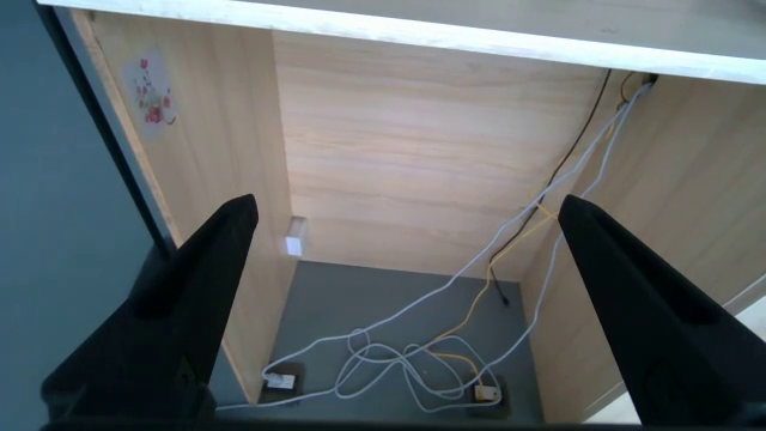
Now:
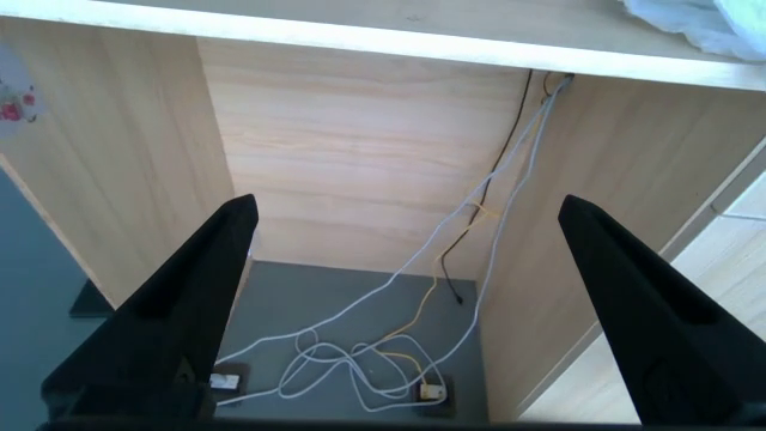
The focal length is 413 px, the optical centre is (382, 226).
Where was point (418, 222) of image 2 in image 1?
[471, 223]
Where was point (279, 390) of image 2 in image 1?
[336, 390]
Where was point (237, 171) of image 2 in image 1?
[296, 171]
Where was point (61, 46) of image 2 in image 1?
[188, 48]
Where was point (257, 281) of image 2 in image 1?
[306, 282]
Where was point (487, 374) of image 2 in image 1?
[540, 375]
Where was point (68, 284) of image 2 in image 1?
[119, 284]
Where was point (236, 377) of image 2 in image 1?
[292, 377]
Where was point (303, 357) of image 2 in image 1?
[357, 357]
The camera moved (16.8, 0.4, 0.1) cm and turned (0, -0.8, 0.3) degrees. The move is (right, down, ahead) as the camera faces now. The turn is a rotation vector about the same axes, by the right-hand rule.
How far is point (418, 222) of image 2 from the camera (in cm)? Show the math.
Same point in image 1: (471, 223)
Lens distortion: small
With the camera's turn undone = (471, 223) rotated by (0, 0.8, -0.3) degrees = (477, 223)
Disparity in x = 477 - 418 = 59 px
Pixels from centre = 477 - 382 = 95 px
Depth = (focal length * move right - pixels from centre * move ahead) / disparity = (413 * 16.8 - 95 * 0.1) / 59 = (6938.4 - 9.5) / 59 = 6928.9 / 59 = 117.4 cm
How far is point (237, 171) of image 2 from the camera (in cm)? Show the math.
Same point in image 1: (296, 171)
Lens distortion: small
With the camera's turn undone = (296, 171) rotated by (0, 0.8, -0.3) degrees = (302, 172)
Disparity in x = 302 - 237 = 65 px
Pixels from centre = 302 - 382 = -80 px
Depth = (focal length * move right - pixels from centre * move ahead) / disparity = (413 * 16.8 - (-80) * 0.1) / 65 = (6938.4 - (-8)) / 65 = 6946.4 / 65 = 106.9 cm
